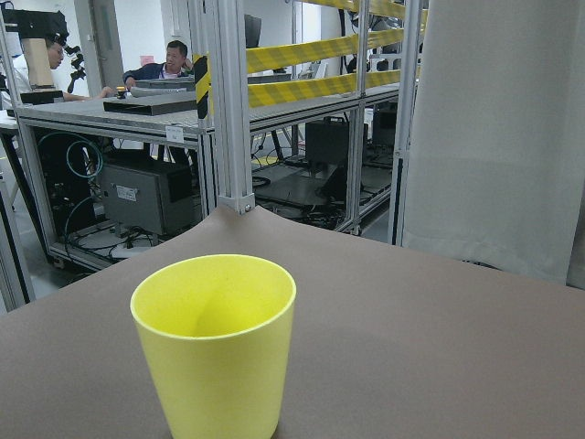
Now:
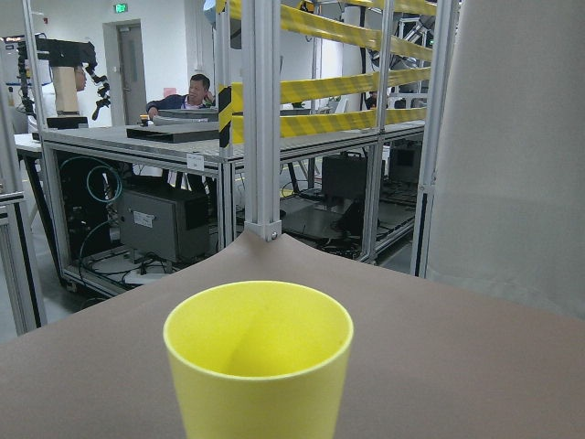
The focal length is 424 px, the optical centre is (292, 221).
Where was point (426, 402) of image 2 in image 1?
[376, 354]
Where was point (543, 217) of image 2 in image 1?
[510, 178]
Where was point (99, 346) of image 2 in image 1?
[81, 318]
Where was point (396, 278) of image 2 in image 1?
[361, 244]
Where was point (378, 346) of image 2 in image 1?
[339, 307]
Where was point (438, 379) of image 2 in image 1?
[389, 333]
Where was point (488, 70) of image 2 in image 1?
[457, 35]
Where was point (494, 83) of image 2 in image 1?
[463, 48]
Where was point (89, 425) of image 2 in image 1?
[73, 388]
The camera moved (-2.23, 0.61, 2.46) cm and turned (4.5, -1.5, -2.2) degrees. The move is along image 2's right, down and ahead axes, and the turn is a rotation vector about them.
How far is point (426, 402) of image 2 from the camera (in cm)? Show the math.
In image 1: (376, 354)
Lens distortion: small
With the camera's turn undone = (376, 354) rotated by (-4.5, 1.5, 2.2) degrees = (384, 396)
Disparity in x = 384 − 426 = -42 px
Pixels from centre = 384 − 292 = 92 px
Depth = (focal length × move right − pixels from centre × move ahead) / disparity = (424 × (-2.23) − 92 × 2.46) / (-42) = (-945.52 − 226.32) / (-42) = -1171.84 / (-42) = 27.9 cm
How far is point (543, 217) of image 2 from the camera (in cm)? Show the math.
In image 1: (510, 178)
Lens distortion: small
With the camera's turn undone = (510, 178) rotated by (-4.5, 1.5, 2.2) degrees = (524, 220)
Disparity in x = 524 − 543 = -19 px
Pixels from centre = 524 − 292 = 232 px
Depth = (focal length × move right − pixels from centre × move ahead) / disparity = (424 × (-2.23) − 232 × 2.46) / (-19) = (-945.52 − 570.72) / (-19) = -1516.24 / (-19) = 79.8 cm
